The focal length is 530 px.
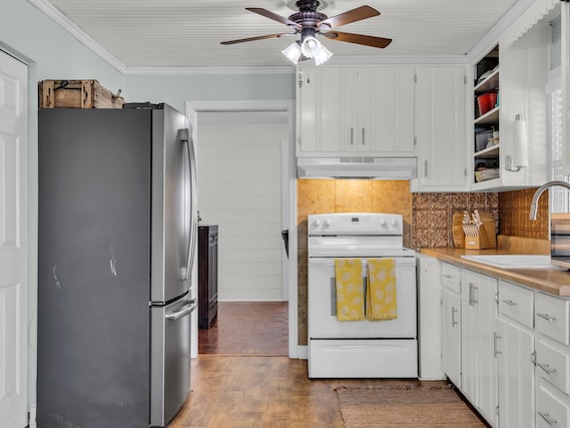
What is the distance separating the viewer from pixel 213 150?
286 inches

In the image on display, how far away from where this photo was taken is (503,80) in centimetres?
343

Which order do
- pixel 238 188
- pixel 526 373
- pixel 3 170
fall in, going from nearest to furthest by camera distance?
1. pixel 526 373
2. pixel 3 170
3. pixel 238 188

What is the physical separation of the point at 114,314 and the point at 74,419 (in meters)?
0.61

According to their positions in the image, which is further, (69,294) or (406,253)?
(406,253)

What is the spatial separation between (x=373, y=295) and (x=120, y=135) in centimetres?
199

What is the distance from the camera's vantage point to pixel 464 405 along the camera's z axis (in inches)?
129

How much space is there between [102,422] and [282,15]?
264cm

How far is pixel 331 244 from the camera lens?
421cm

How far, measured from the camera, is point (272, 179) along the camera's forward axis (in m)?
7.24

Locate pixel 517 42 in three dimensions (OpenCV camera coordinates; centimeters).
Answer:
(148, -109, 335)

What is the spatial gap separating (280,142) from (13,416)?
498 centimetres

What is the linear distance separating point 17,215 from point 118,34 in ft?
4.98

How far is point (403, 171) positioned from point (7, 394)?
3.01 m

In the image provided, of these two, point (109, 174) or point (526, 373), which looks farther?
point (109, 174)

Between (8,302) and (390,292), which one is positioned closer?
(8,302)

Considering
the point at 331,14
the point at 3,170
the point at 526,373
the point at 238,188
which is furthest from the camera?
the point at 238,188

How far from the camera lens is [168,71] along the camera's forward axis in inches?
179

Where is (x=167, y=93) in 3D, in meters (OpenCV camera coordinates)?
(-1.00, -1.03, 4.56)

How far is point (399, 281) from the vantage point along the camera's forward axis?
12.5 ft

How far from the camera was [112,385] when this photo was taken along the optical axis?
292 cm

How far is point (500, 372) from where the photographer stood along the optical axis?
2575 mm

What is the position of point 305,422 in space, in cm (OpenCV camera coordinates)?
(12, 120, 305)
